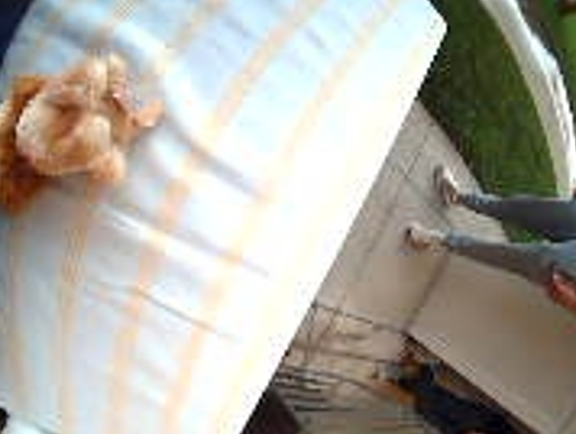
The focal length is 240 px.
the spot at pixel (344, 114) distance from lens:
23 centimeters.
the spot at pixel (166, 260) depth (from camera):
19 centimeters.
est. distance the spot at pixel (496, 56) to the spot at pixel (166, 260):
224 centimeters.
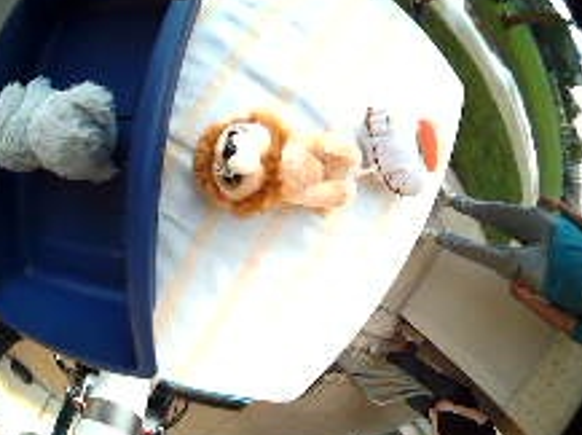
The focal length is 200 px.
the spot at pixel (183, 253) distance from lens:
19 centimeters.
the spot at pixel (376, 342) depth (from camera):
152 centimeters.
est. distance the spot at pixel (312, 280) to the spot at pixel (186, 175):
19 centimeters.
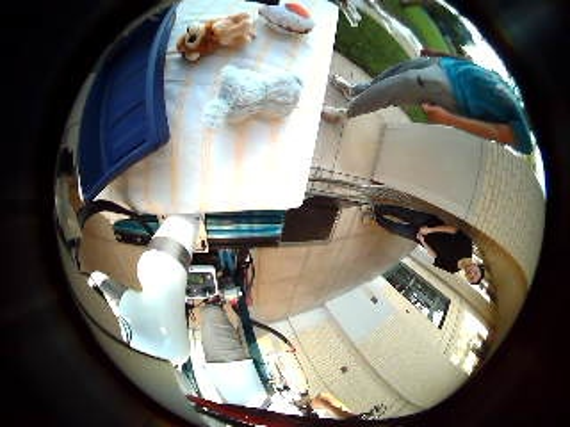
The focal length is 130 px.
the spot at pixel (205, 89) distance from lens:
17 centimeters.
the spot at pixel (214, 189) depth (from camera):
24 centimeters.
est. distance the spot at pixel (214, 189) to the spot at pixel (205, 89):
19 centimeters.
